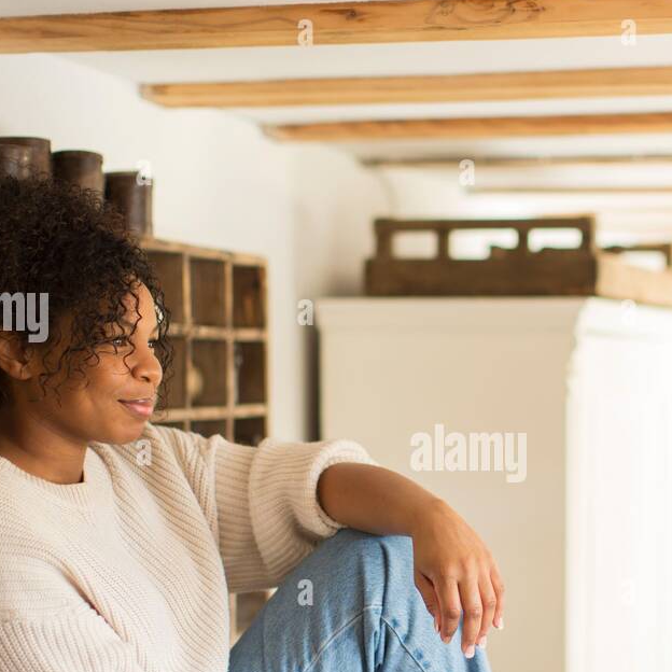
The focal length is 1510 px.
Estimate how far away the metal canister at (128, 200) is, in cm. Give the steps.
Opposite edges: (137, 170), (137, 238)
Real size: about 9.3 cm
Apparent size = 238 - 170 = 68 px
Distance from the camera = focal length * real size / apparent size = 1510 * 9.3 / 68 = 206.5 cm
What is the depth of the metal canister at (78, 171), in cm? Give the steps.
Opposite edges: (51, 173), (104, 173)
Real size: about 6.8 cm
Apparent size = 104 - 51 = 53 px
Distance from the camera = focal length * real size / apparent size = 1510 * 6.8 / 53 = 193.7 cm
